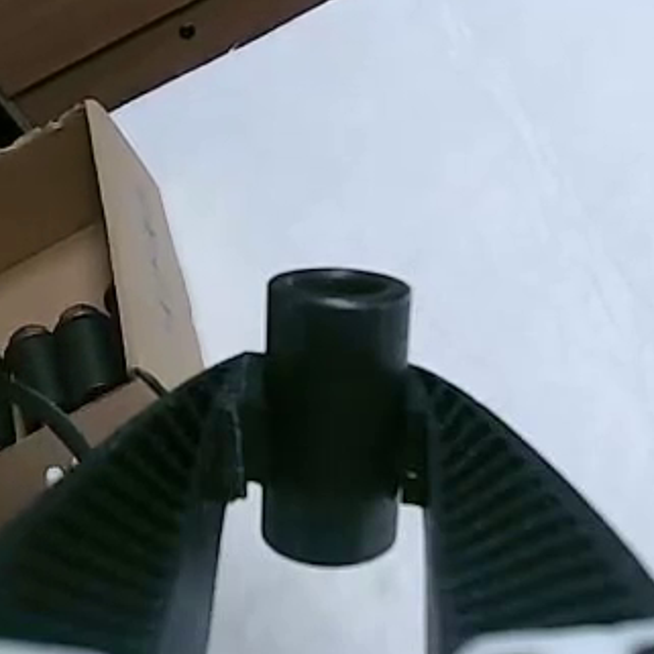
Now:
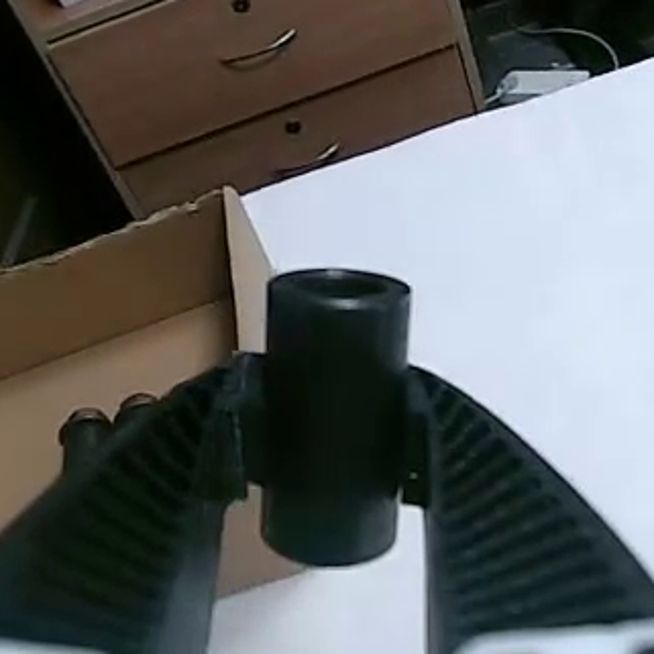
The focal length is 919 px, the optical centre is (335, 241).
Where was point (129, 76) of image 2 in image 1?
out of view
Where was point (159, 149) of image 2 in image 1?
[52, 73]
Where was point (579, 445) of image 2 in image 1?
[470, 313]
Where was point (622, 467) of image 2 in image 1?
[512, 328]
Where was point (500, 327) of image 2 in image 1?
[386, 207]
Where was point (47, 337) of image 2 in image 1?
out of view
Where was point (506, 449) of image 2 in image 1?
on the gripper
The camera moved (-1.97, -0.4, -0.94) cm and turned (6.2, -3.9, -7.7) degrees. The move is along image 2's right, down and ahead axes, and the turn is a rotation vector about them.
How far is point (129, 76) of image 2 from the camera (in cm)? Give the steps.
Same point in image 1: out of view, so can't triangulate
Depth by eye ≈ 97.4 cm
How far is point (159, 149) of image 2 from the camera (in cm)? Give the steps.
Same point in image 1: (52, 73)
Lens distortion: small
With the camera's turn undone = (52, 73) rotated by (-6.2, 3.9, 7.7) degrees = (140, 145)
Shift in x = 140 - 159 = -19 px
Pixels from centre = 140 - 335 = -195 px
Depth = (focal length * move right - pixels from centre * move ahead) / shift = (919 * (-1.97) - (-195) * (-0.94)) / (-19) = (-1810.43 - 183.3) / (-19) = -1993.73 / (-19) = 104.9 cm
